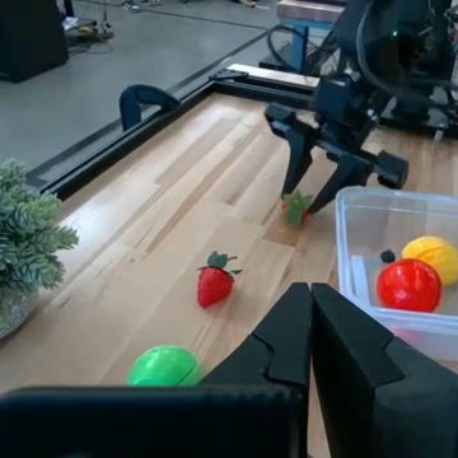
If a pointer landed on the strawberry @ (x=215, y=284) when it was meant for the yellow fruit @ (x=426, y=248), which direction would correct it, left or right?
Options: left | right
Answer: right
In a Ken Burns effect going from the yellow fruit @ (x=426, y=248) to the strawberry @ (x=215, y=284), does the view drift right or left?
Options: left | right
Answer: left
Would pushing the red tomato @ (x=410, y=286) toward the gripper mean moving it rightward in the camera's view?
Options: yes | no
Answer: no
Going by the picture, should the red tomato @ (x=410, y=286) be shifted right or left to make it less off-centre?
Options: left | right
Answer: left
